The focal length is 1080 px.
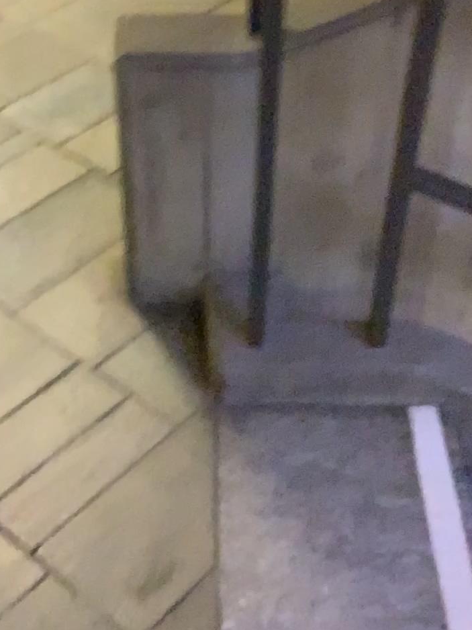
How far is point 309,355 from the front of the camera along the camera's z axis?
1738mm

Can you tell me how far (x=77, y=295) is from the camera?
1.92 meters

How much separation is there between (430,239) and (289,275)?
0.24 metres

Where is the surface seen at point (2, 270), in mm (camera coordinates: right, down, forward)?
(-430, -82, 1964)

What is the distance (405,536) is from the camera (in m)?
1.57

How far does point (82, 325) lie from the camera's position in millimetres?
1864

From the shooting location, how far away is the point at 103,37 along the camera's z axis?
8.43ft

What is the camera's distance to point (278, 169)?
5.57 ft

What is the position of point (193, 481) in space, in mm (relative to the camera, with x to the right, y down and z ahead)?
(-64, 248, 1633)

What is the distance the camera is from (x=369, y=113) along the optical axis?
5.33 ft

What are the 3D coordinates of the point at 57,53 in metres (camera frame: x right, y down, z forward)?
(-0.43, -0.63, 2.54)

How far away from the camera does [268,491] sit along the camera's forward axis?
5.32 feet

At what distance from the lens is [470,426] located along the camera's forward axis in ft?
5.85
